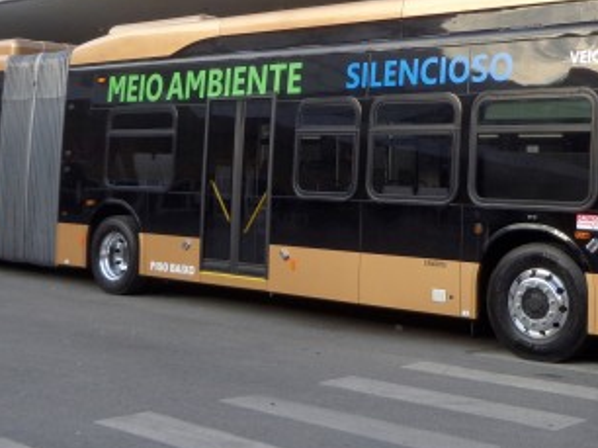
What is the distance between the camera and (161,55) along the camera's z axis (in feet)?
45.3

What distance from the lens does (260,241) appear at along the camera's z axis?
12.3m

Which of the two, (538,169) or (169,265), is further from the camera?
(169,265)

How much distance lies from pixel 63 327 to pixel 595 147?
5.93 meters

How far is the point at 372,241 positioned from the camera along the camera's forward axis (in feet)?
36.2

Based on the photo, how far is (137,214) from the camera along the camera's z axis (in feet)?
45.9

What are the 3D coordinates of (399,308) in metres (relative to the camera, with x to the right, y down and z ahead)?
(1.03, 0.85, 10.89)

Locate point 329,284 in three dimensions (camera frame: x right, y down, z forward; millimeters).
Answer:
(330, 646, 11472)

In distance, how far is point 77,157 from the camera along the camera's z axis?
1501 centimetres

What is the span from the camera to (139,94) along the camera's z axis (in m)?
14.1

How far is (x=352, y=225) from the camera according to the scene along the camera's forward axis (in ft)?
36.9

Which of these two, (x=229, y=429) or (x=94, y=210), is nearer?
(x=229, y=429)

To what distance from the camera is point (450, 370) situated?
946 centimetres

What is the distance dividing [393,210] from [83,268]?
23.2ft

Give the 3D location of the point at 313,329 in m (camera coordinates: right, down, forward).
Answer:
(0.17, 1.16, 11.85)

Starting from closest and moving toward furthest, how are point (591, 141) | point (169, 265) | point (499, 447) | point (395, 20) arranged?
point (499, 447) → point (591, 141) → point (395, 20) → point (169, 265)

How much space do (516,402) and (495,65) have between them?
3.39m

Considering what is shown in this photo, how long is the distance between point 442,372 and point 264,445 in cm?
293

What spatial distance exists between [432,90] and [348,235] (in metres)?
1.83

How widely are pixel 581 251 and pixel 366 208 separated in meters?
2.55

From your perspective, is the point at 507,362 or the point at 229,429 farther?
the point at 507,362

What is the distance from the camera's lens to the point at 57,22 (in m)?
24.1

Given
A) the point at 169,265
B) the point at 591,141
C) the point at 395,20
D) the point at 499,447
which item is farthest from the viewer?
the point at 169,265
